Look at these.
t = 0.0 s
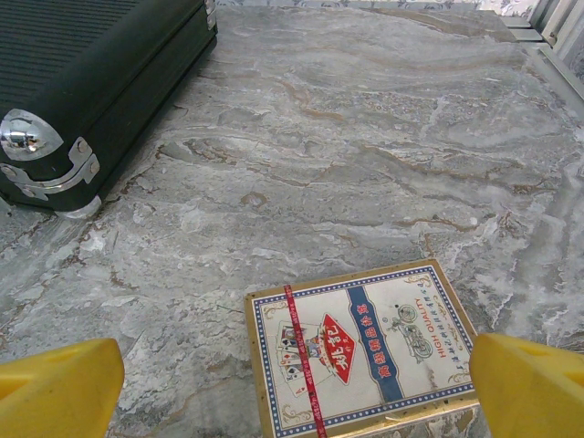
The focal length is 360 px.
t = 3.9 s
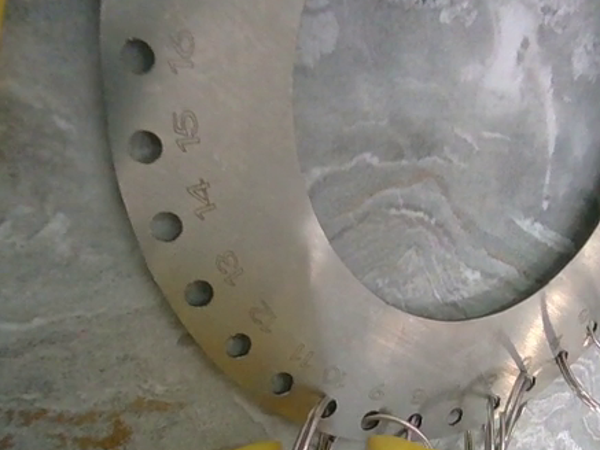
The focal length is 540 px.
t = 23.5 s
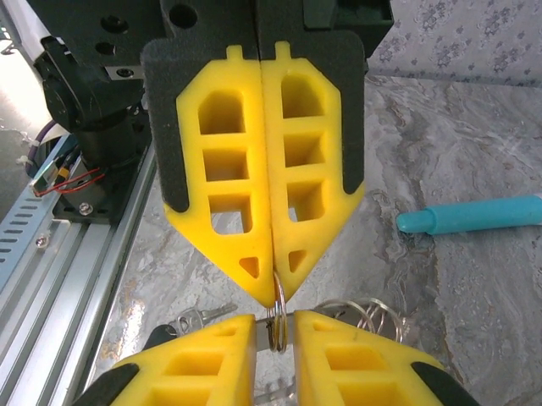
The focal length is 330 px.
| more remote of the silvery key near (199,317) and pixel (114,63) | The silvery key near (199,317) |
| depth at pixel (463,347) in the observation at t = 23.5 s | 292 mm |
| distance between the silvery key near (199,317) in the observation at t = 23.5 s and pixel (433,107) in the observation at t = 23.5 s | 500 mm |
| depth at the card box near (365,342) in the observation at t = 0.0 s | 137 mm |
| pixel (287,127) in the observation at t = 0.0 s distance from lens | 245 mm |
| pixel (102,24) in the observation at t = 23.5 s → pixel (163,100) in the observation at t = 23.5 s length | 33 mm |
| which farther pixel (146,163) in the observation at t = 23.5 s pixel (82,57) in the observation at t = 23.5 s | Pixel (146,163) in the observation at t = 23.5 s |
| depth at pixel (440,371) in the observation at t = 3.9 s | 112 mm |
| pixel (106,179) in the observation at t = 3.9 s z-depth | 74 mm |
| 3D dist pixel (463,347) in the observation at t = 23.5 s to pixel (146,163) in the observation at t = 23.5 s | 391 mm |
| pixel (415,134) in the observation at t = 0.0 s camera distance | 243 mm |
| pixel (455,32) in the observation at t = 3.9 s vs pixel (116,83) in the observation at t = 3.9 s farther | Pixel (455,32) in the observation at t = 3.9 s |
